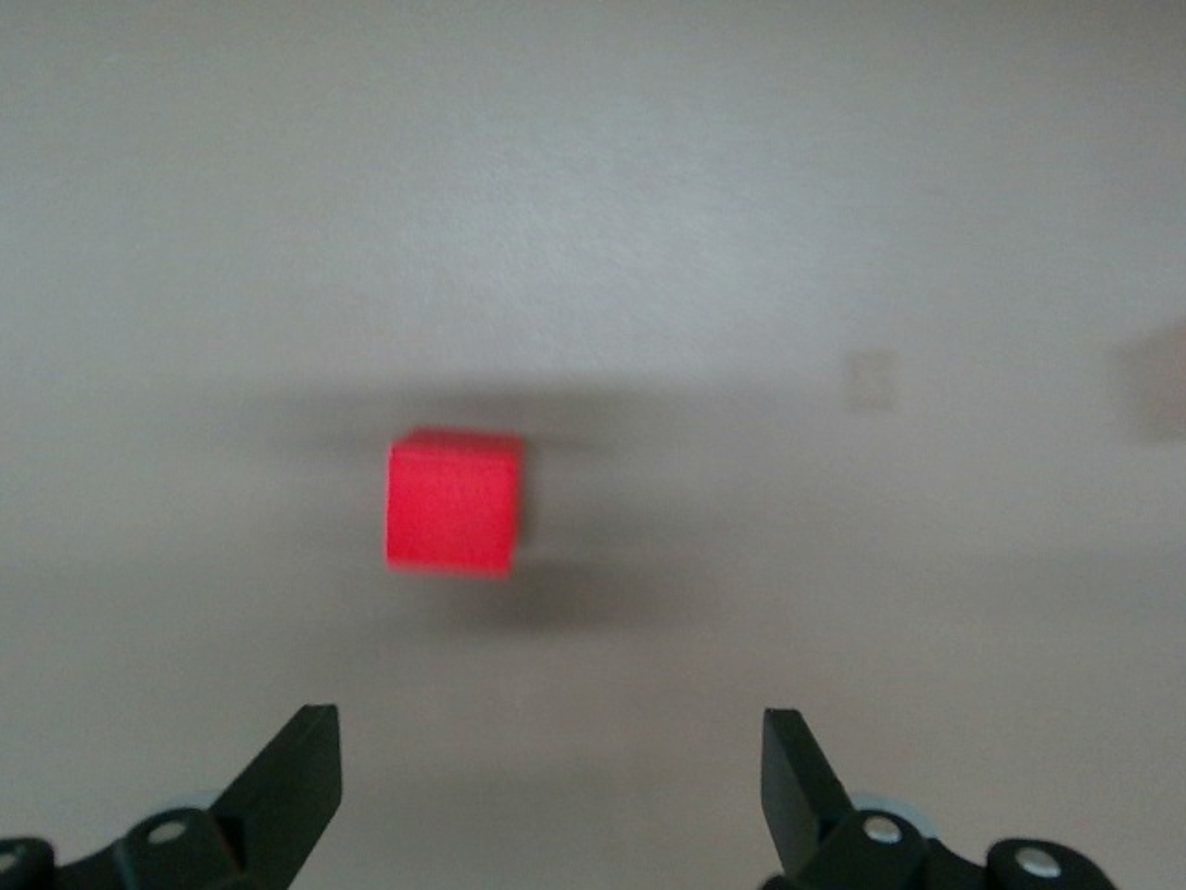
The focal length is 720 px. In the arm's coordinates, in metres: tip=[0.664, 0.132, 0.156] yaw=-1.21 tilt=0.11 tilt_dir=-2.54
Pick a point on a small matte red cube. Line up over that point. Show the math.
Small matte red cube: at (451, 477)
Spot straight below the gripper: (566, 514)
Gap right in the image: about -0.043 m
Gap up in the image: about 0.030 m
Image right, in the arm's axes = (cos(yaw), sin(yaw)) = (cos(-1.21), sin(-1.21)) = (0.353, -0.936)
Image up, in the arm's axes = (-sin(yaw), cos(yaw)) = (0.936, 0.353)
Move = gap right * image right + gap up * image up = -0.043 * (0.353, -0.936) + 0.030 * (0.936, 0.353) = (0.013, 0.051) m
Goal = tip + move = (0.664, 0.132) + (0.013, 0.051) = (0.677, 0.183) m
Distance to move = sqrt(0.013^2 + 0.051^2) = 0.053 m
Lined up to begin with (within 0.02 m)? 0.053 >= 0.02, so no
